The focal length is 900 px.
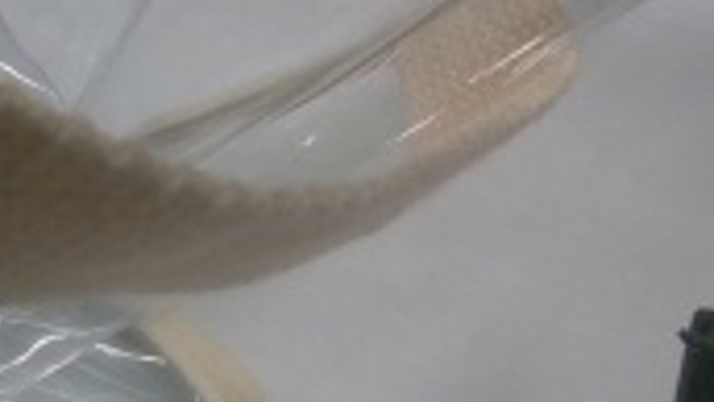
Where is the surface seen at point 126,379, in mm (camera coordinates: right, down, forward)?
(-48, 37, 182)

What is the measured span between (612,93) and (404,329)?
0.549ft

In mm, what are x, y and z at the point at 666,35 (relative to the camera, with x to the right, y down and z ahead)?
(123, -67, 413)

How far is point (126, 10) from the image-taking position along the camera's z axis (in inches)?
12.51

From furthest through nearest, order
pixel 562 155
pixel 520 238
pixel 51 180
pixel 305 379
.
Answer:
pixel 562 155 → pixel 520 238 → pixel 305 379 → pixel 51 180

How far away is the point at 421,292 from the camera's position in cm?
23.9

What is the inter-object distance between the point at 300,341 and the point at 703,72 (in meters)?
0.245

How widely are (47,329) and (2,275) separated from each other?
0.136 metres

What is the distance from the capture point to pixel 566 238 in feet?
0.911

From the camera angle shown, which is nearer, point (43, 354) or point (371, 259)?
point (43, 354)

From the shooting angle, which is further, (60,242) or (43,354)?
(43,354)

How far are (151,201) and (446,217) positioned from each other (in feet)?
0.724

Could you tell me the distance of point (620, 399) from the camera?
0.753 ft

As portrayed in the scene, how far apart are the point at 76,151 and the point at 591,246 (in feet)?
0.805

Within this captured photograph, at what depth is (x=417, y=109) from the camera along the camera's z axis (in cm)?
14.1

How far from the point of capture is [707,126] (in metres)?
0.356

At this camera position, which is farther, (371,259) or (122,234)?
(371,259)

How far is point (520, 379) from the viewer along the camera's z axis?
22.5cm

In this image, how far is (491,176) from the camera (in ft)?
0.959

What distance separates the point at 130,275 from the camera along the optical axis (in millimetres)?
59

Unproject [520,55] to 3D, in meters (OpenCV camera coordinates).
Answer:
(0.021, -0.019, 0.133)

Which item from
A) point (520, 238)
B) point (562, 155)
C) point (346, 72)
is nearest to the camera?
point (346, 72)
